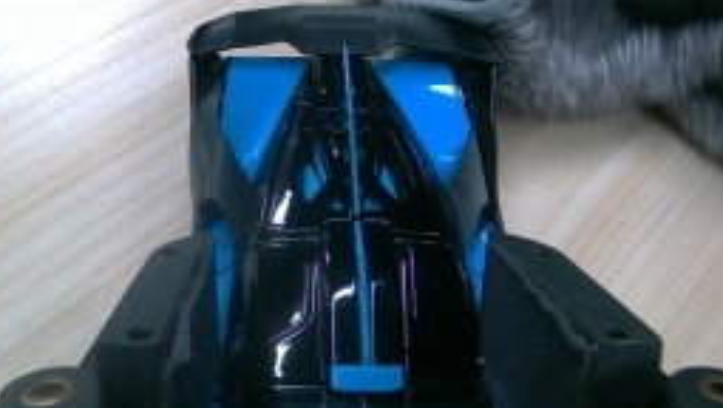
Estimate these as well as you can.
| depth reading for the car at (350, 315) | 3.5 inches |
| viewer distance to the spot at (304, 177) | 4.1 inches |
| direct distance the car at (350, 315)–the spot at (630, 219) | 4.1 inches |
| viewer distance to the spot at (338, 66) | 5.0 inches |
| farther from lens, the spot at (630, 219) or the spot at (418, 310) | the spot at (630, 219) |
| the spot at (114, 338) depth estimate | 2.6 inches |
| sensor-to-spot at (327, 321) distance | 3.5 inches |
